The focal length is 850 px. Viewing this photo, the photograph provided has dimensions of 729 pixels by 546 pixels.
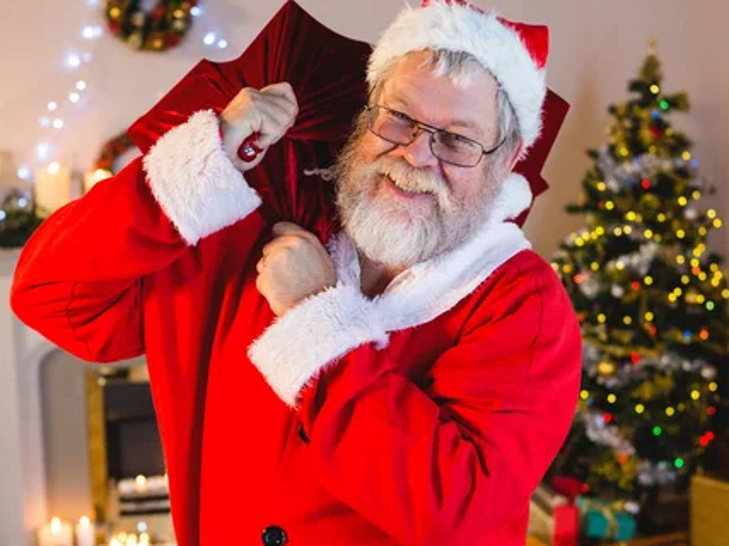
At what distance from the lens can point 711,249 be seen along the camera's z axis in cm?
393

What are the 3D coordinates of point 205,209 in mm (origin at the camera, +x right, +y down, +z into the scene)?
(-206, -83, 1108)

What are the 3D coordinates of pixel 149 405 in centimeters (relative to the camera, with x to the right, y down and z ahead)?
(-93, 57, 369)

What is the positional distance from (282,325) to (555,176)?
308cm

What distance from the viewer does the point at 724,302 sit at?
3.18 meters

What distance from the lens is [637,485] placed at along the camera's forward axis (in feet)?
10.6

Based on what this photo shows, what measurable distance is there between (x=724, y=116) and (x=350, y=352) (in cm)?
332

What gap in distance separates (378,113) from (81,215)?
0.43 meters

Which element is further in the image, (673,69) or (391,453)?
(673,69)

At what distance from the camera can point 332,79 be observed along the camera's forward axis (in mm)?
1343

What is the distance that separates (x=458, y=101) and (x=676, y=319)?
87.9 inches

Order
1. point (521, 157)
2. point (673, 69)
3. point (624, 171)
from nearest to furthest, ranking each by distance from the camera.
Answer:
point (521, 157), point (624, 171), point (673, 69)

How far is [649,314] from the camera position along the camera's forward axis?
312 centimetres

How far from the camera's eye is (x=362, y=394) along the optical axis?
40.8 inches

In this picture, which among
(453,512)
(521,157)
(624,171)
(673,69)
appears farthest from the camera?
(673,69)

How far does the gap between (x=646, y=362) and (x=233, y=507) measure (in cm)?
227

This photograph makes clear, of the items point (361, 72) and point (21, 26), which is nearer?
point (361, 72)

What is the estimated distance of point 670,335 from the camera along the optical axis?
121 inches

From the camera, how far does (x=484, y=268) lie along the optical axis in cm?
120

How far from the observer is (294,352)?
1066 millimetres

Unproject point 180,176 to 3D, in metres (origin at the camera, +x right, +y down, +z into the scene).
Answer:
(-0.24, -0.12, 1.10)

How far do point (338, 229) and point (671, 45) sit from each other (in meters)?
3.16

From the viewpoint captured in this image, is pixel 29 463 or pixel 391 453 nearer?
pixel 391 453
